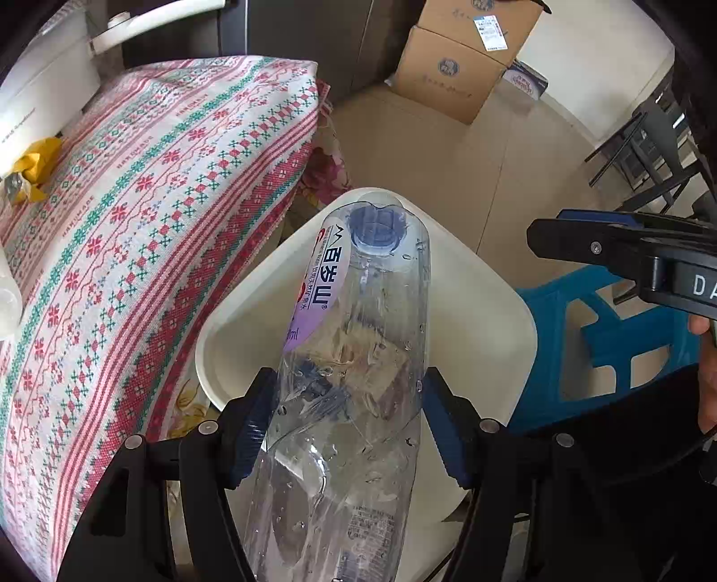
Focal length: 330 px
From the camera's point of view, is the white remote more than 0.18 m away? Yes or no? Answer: I can't answer that: there isn't a white remote in the photo.
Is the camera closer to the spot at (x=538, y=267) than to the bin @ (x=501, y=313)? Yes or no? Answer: no
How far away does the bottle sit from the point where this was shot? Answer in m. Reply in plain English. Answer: Looking through the camera, the bottle is about 0.092 m away.
